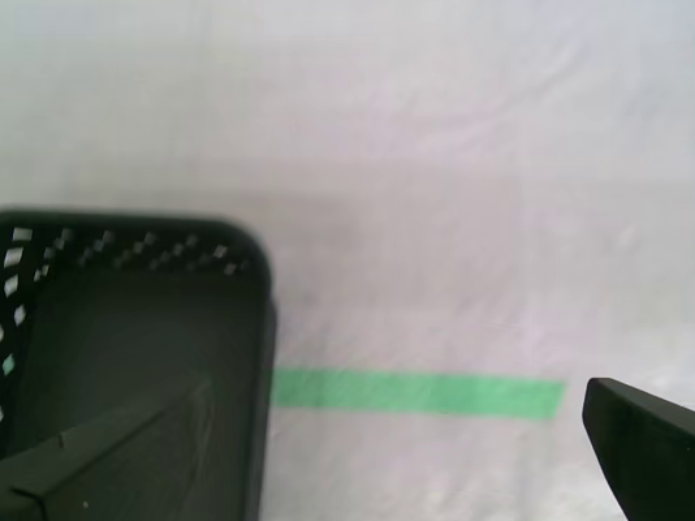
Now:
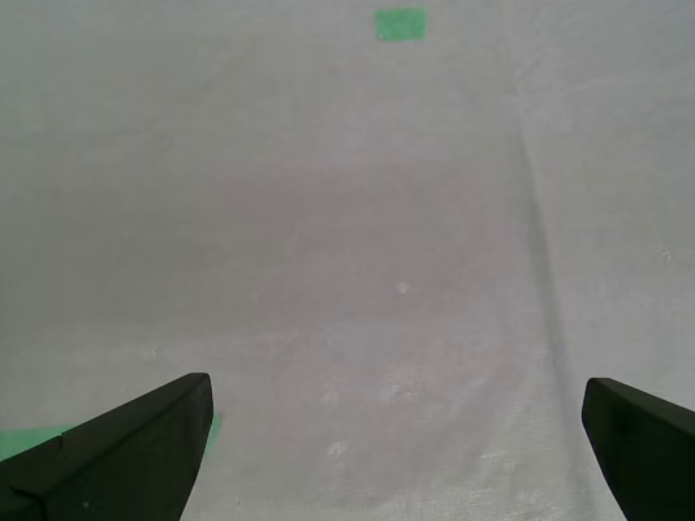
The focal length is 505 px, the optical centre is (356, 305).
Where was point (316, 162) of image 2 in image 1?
[648, 166]
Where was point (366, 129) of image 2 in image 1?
[693, 141]
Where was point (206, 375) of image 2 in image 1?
on the gripper
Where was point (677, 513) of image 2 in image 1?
on the gripper
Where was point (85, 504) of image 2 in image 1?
on the gripper
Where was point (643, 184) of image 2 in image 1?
out of view
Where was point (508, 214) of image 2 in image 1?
out of view
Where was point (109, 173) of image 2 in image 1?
[460, 154]
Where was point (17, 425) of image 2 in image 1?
[380, 368]
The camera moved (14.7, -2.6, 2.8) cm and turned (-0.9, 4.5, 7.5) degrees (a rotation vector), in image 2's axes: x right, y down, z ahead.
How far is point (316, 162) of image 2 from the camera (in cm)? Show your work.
In image 1: (648, 166)
Lens distortion: small
Without the rotation = (648, 166) rotated by (0.9, -4.5, -7.5) degrees = (579, 130)
Disparity in x = 579 - 316 = 263 px
Pixels from centre = 579 - 356 = 223 px
Depth = (focal length × move right - pixels from centre × move ahead) / disparity = (505 × 14.7 - 223 × 2.8) / 263 = (7423.5 - 624.4) / 263 = 6799.1 / 263 = 25.9 cm
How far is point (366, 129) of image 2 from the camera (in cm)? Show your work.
In image 1: (693, 141)
Lens distortion: small
Without the rotation = (693, 141) rotated by (0.9, -4.5, -7.5) degrees = (617, 101)
Disparity in x = 617 - 366 = 251 px
Pixels from centre = 617 - 356 = 261 px
Depth = (focal length × move right - pixels from centre × move ahead) / disparity = (505 × 14.7 - 261 × 2.8) / 251 = (7423.5 - 730.8) / 251 = 6692.7 / 251 = 26.7 cm
